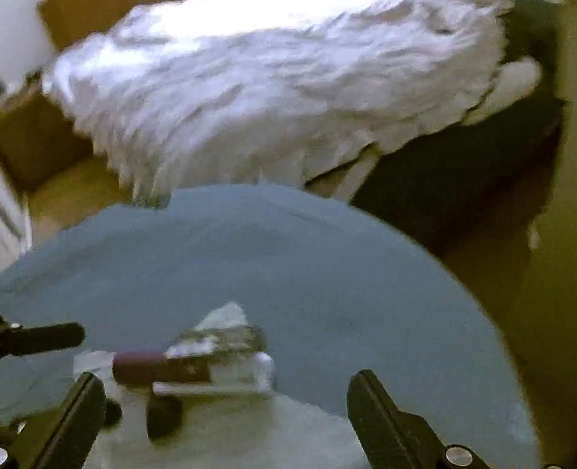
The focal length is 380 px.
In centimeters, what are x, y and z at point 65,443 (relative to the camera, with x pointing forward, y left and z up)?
(6.9, 5.2, -4.9)

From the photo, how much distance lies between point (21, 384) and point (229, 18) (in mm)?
2025

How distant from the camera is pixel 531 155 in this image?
103.2 cm

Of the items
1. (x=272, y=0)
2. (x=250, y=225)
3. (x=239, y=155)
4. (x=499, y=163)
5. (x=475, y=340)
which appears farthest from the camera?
(x=272, y=0)

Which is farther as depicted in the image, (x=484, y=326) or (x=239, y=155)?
(x=239, y=155)

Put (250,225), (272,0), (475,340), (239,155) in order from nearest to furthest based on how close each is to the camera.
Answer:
(475,340) → (250,225) → (239,155) → (272,0)

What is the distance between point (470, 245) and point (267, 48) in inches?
37.09

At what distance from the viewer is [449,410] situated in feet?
0.637

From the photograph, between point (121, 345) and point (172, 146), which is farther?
point (172, 146)

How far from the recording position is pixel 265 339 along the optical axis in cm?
25.5

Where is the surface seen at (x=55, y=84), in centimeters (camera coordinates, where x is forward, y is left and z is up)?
(161.2, 115.6, 82.8)

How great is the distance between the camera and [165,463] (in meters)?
0.195

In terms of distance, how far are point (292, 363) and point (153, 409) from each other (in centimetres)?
9.8

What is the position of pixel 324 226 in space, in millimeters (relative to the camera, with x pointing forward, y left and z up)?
(324, -31, 7)

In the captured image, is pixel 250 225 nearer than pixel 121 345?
No

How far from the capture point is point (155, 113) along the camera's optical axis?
0.907 m

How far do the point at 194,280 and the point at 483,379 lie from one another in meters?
0.231

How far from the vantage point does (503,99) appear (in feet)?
2.686

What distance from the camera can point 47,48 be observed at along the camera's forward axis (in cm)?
181.8

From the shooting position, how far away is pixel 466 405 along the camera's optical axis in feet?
0.635

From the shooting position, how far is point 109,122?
1.151 m

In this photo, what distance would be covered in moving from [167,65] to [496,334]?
4.768 feet

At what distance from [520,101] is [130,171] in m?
1.095
